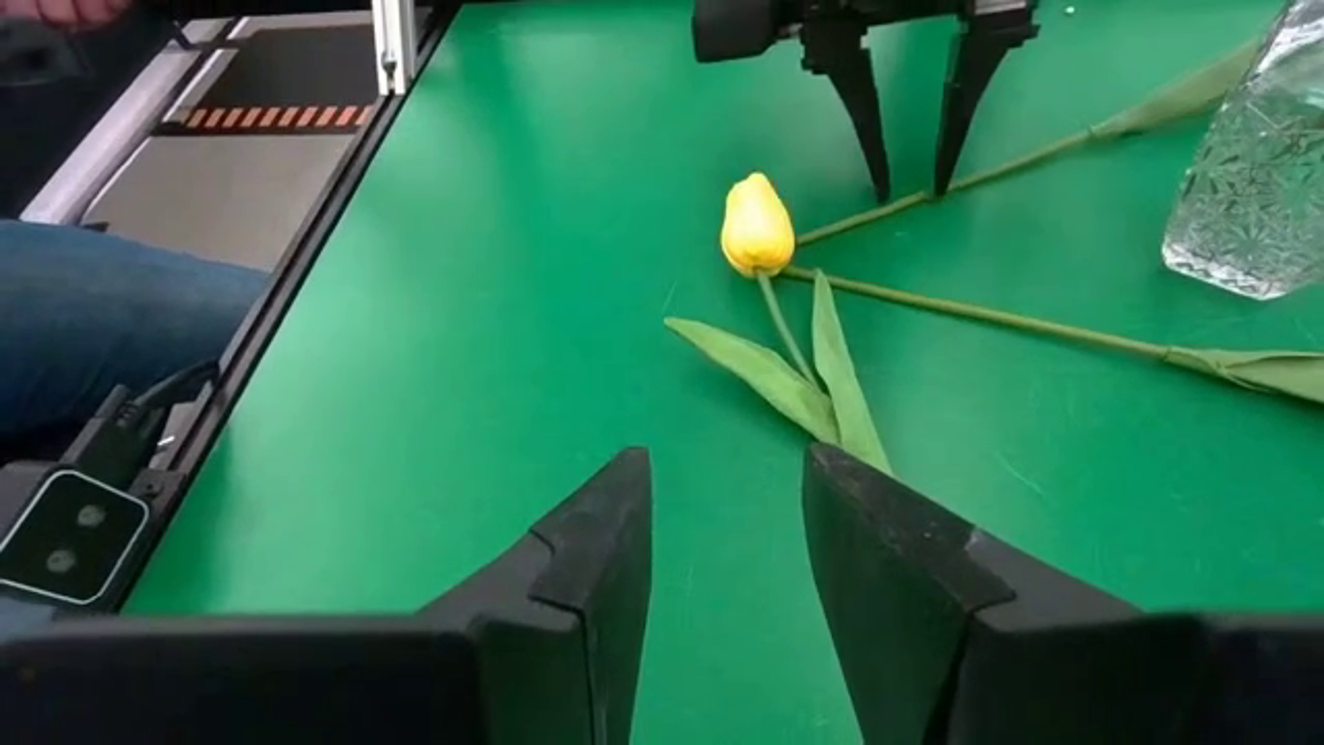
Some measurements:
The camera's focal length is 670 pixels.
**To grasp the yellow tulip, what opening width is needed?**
3.2 centimeters, roughly.

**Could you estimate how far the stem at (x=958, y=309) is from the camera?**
28.7 centimeters, roughly.

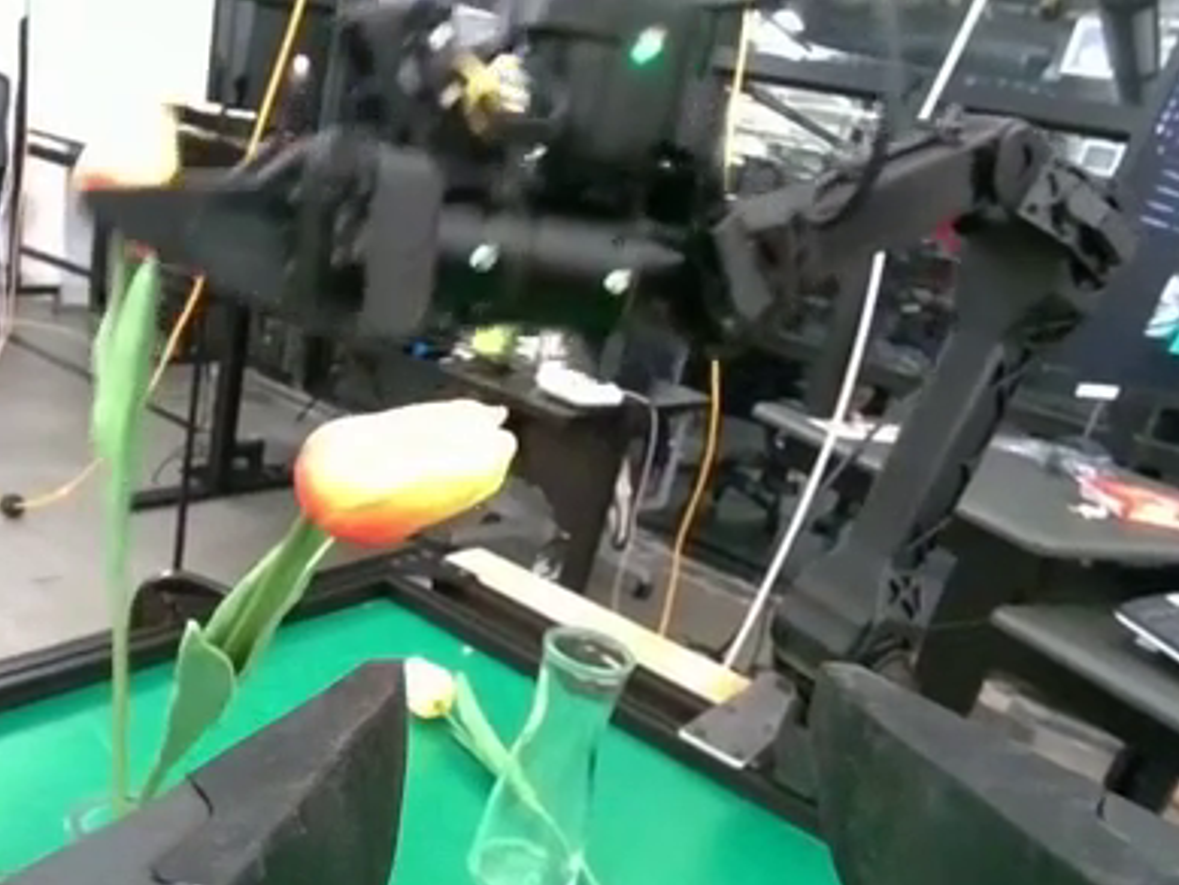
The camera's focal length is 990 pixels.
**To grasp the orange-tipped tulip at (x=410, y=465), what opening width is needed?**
2.7 centimeters, roughly.

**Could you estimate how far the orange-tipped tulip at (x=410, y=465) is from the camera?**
21.1 centimeters, roughly.

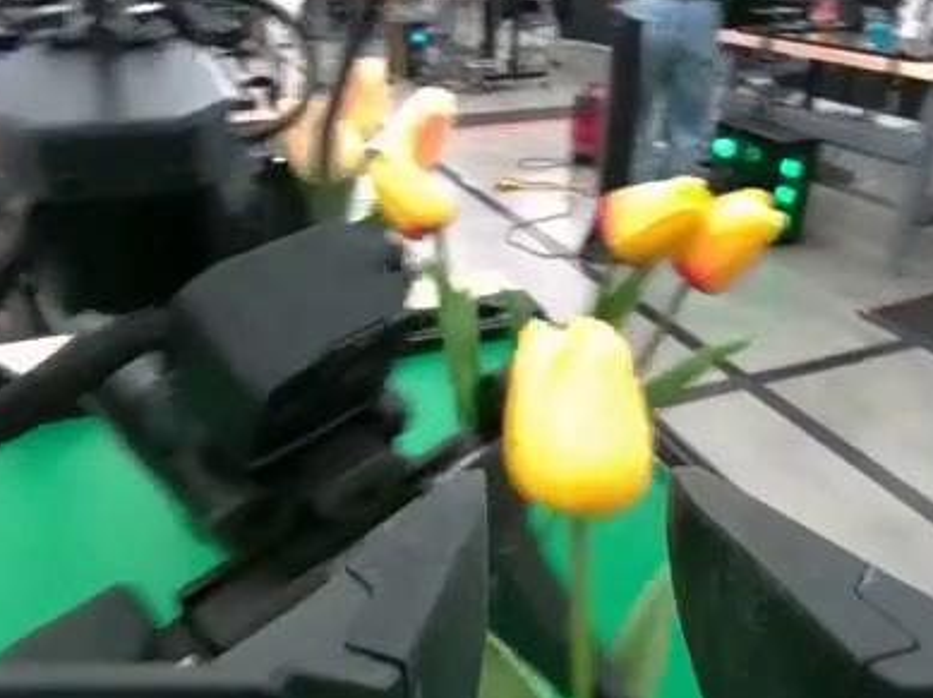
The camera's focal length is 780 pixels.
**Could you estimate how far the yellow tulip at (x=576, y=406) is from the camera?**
18.3 centimeters, roughly.

